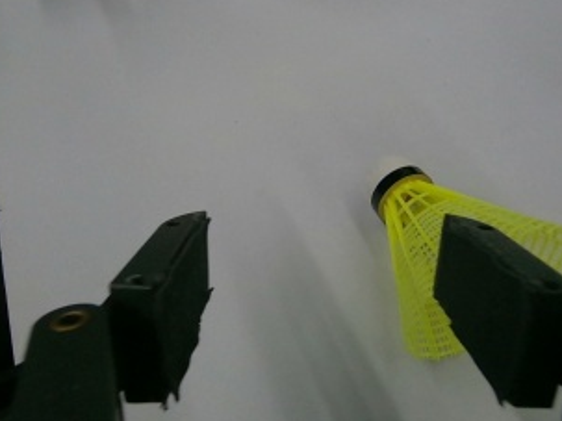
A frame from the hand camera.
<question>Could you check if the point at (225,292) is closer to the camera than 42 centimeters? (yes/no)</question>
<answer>yes</answer>
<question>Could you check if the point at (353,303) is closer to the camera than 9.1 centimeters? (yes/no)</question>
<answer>no</answer>
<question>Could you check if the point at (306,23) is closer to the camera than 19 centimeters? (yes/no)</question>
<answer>no</answer>
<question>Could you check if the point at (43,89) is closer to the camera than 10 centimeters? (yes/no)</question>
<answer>no</answer>
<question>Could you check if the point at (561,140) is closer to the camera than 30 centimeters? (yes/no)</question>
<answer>yes</answer>
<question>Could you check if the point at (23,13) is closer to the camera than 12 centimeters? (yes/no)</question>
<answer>no</answer>
